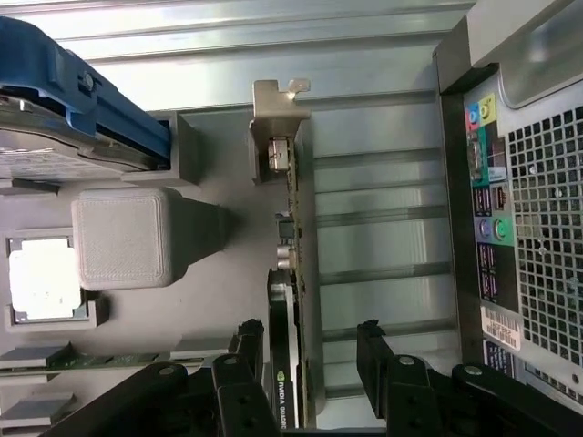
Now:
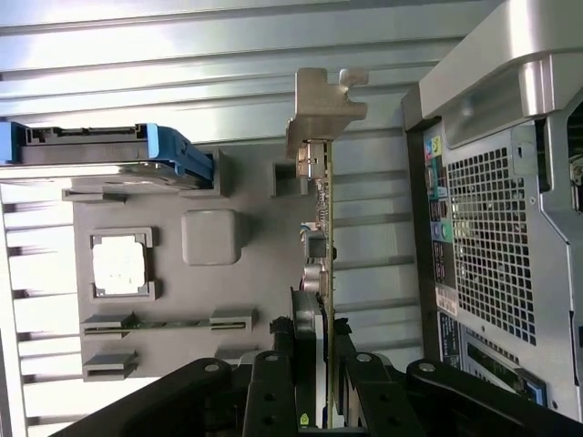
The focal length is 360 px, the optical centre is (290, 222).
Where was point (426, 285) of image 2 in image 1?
[468, 303]
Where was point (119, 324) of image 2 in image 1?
[44, 362]
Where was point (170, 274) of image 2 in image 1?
[121, 290]
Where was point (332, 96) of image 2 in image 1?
moved
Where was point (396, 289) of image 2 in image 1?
[425, 309]
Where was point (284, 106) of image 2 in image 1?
[273, 63]
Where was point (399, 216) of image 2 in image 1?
[430, 210]
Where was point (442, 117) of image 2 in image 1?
[499, 65]
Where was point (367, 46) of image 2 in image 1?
out of view
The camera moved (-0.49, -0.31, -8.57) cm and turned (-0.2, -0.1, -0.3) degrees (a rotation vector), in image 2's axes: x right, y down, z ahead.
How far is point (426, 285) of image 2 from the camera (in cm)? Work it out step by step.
Match in image 1: (468, 303)
Lens distortion: small
Corrected for the turn = (468, 303) rotated by (0.2, 0.1, 0.3) degrees = (468, 303)
Parallax in x = 468 − 426 = 42 px
Pixels from centre = 468 − 290 = 178 px
Depth = (focal length × move right − pixels from centre × move ahead) ÷ parallax = (360 × (-0.49) − 178 × (-8.57)) ÷ 42 = (-176.4 − (-1525.46)) ÷ 42 = 1349.06 ÷ 42 = 32.1 cm
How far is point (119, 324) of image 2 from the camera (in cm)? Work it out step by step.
Match in image 1: (44, 362)
Lens distortion: small
Corrected for the turn = (44, 362) rotated by (0.2, 0.1, 0.3) degrees = (45, 359)
Parallax in x = 45 − 119 = -74 px
Pixels from centre = 45 − 290 = -245 px
Depth = (focal length × move right − pixels from centre × move ahead) ÷ parallax = (360 × (-0.49) − (-245) × (-8.57)) ÷ (-74) = (-176.4 − 2099.65) ÷ (-74) = -2276.05 ÷ (-74) = 30.8 cm
